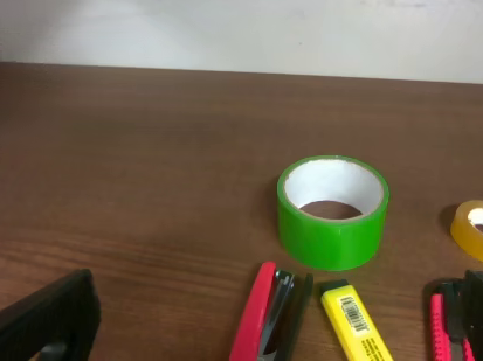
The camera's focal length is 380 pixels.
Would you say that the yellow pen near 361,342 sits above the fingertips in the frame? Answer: no
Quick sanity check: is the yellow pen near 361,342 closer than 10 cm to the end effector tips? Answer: no
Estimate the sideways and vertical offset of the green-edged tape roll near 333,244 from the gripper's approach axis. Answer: right by 3.7 cm, down by 10.9 cm
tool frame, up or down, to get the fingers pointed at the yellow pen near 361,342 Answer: down
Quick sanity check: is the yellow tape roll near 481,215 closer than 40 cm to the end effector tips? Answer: yes
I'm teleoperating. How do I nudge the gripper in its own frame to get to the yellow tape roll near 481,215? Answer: right by 17.0 cm, down by 11.5 cm, forward by 20.1 cm
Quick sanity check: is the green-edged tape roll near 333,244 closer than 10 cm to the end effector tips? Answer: no
